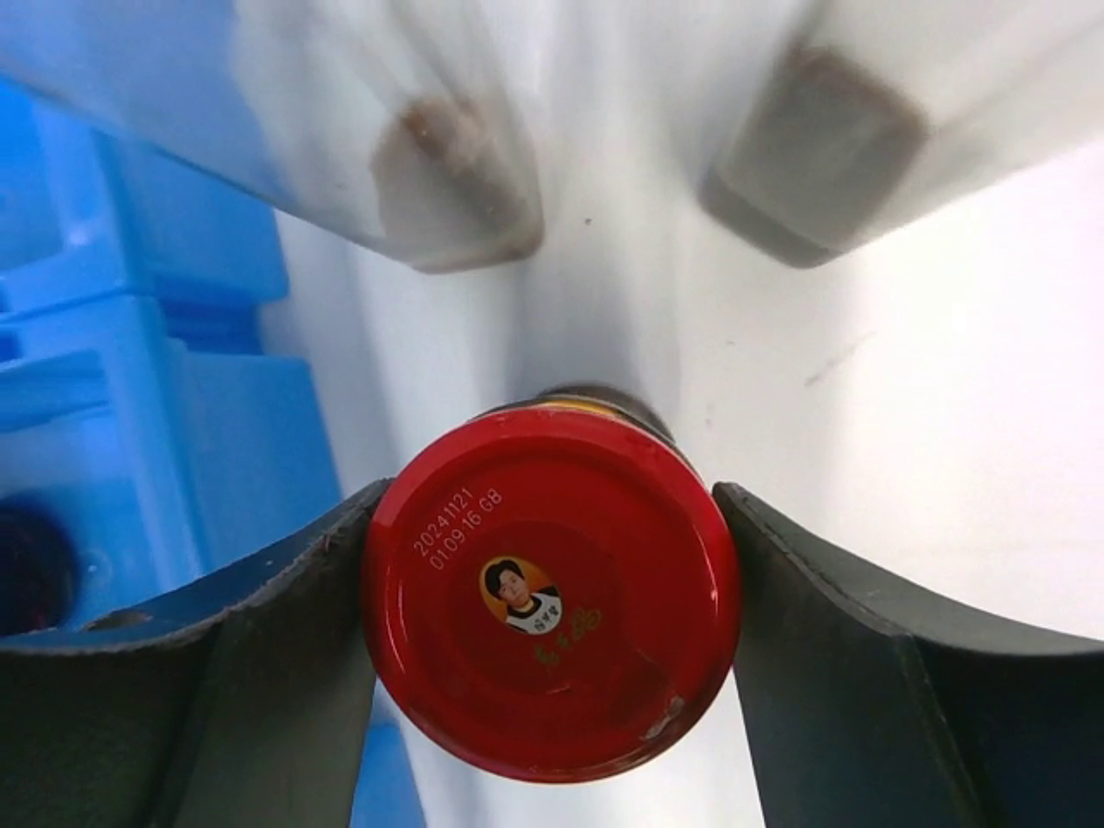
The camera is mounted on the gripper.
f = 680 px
estimated depth of the red lid - 110mm
true width of the red lid - 62mm
